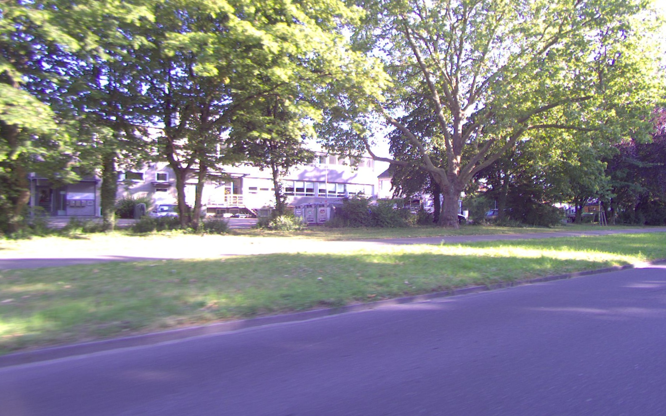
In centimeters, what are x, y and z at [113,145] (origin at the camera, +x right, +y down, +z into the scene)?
(-759, -208, 1299)

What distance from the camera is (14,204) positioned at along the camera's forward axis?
13325 millimetres

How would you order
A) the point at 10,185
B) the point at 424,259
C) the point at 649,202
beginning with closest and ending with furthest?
the point at 424,259, the point at 10,185, the point at 649,202

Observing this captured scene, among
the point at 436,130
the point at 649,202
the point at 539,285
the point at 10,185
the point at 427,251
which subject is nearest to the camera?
the point at 539,285

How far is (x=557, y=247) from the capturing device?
489 inches

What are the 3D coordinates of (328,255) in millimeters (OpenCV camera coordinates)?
(-121, 1092, 9077)

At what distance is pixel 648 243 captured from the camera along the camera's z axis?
15020 millimetres

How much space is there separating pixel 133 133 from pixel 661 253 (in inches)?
834

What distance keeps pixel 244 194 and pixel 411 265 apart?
3245 cm

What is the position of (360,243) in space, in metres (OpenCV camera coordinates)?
(0.93, 1.16, 12.85)

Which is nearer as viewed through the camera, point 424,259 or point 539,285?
point 539,285

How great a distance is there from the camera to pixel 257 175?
39.8 metres

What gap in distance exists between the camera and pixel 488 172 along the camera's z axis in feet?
102

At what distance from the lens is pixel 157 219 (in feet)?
57.2

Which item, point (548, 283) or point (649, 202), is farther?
point (649, 202)

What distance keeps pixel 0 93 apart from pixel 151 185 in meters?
27.4

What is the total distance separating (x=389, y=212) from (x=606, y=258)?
13745 millimetres

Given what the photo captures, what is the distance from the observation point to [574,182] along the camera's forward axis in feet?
101

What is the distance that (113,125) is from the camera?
15.5 m

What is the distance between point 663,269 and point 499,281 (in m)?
5.61

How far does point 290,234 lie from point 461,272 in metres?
9.93

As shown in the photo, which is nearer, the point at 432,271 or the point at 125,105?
the point at 432,271

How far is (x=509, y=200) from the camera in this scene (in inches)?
1224
